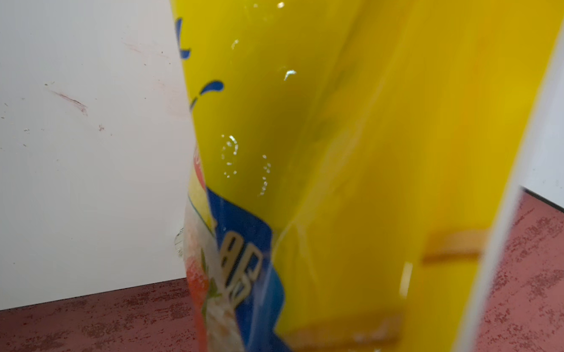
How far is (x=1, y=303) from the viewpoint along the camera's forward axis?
42.1 centimetres

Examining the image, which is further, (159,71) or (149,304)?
(149,304)

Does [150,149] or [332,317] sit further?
[150,149]

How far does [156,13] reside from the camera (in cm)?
25.6

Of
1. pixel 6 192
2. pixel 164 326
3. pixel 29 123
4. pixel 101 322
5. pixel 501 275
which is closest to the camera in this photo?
pixel 29 123

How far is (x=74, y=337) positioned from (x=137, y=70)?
464mm

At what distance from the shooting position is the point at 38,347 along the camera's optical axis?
1.563ft

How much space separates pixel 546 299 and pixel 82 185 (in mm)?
655

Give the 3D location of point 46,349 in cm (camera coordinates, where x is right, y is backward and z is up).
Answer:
(-37.3, -47.9, -25.7)

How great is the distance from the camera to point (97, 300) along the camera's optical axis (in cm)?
55.7

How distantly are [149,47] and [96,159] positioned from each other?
138mm

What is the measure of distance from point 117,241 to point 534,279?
63.5 cm

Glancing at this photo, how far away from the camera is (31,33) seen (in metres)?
0.232

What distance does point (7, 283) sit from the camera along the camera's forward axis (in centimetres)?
39.9

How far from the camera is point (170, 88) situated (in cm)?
30.8

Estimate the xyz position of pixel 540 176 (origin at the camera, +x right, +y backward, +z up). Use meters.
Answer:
(0.325, -0.343, 0.000)

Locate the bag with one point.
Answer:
(356,142)

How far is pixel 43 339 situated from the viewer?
487mm
